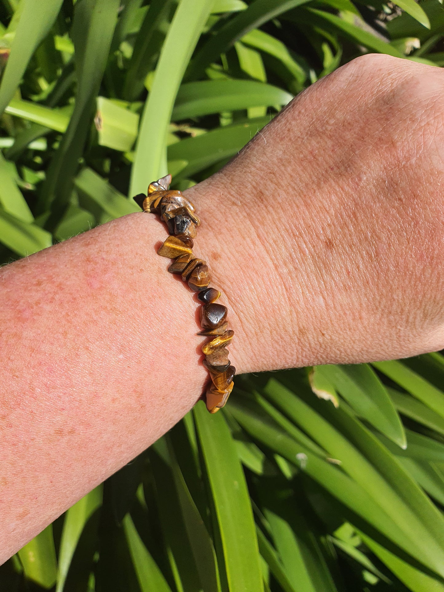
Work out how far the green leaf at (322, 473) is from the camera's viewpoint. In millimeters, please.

185

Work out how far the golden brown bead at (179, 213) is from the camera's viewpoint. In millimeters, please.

135

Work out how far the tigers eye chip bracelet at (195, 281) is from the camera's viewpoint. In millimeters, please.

131

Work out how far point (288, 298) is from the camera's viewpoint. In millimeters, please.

146

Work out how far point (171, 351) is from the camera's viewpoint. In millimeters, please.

132

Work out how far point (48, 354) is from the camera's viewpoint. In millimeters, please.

122

